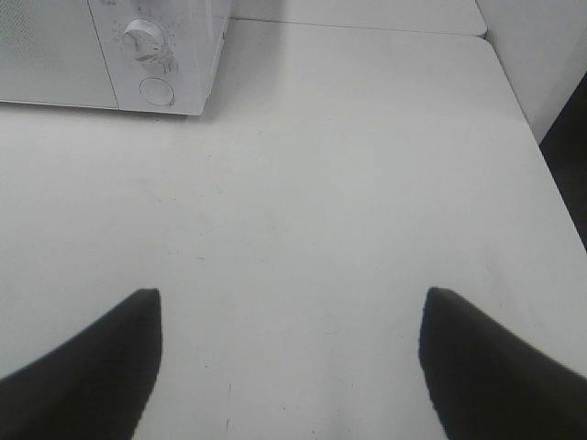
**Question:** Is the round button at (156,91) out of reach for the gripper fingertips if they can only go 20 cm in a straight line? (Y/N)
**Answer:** Y

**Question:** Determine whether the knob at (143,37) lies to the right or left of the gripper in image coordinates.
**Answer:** left

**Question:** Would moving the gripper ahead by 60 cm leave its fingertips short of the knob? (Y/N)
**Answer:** N

